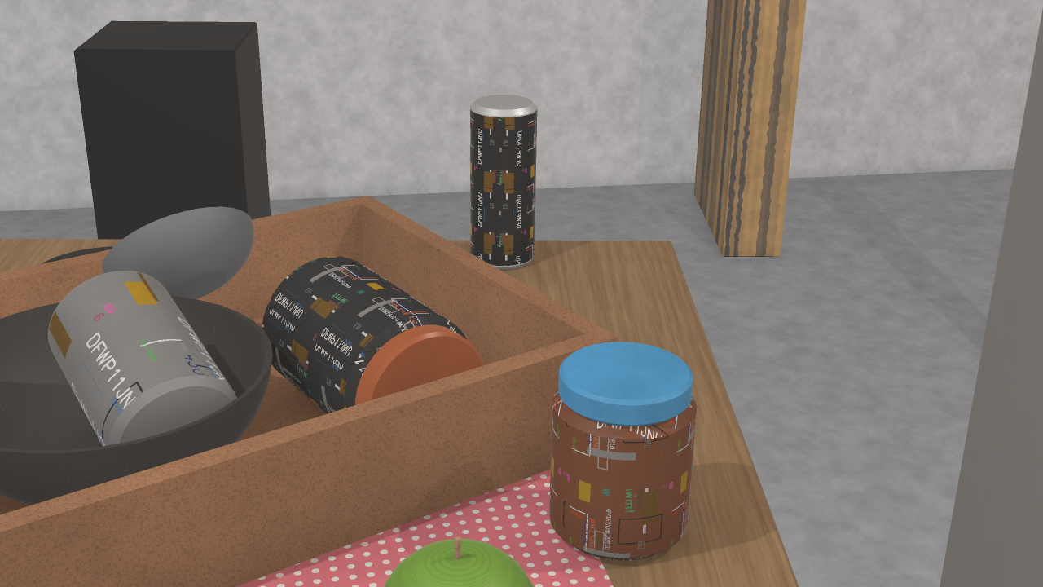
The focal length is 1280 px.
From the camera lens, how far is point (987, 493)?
1.156 metres

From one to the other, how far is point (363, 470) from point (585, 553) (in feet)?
0.415

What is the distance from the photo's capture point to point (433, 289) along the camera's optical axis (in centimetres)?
89.7

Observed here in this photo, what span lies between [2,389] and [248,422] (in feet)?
0.561

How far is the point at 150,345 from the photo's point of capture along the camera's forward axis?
69.1 centimetres

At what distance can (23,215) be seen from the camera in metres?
3.733

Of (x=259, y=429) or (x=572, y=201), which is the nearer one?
(x=259, y=429)

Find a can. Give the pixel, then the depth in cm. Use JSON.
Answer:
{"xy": [134, 358], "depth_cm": 68.4}

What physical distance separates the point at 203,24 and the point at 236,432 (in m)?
2.398

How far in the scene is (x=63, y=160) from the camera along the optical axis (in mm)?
3733

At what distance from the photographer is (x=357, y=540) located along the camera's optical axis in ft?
2.261

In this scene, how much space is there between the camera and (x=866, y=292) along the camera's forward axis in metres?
3.306

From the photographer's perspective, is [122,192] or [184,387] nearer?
[184,387]

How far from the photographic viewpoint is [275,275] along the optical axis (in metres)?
0.937

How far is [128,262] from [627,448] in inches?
13.70

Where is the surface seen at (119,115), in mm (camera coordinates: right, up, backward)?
(-866, 384, -2747)

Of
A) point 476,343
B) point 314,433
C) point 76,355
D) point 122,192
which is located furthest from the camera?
point 122,192

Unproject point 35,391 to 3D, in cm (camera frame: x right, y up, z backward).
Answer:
(-29.9, -6.0, -78.5)
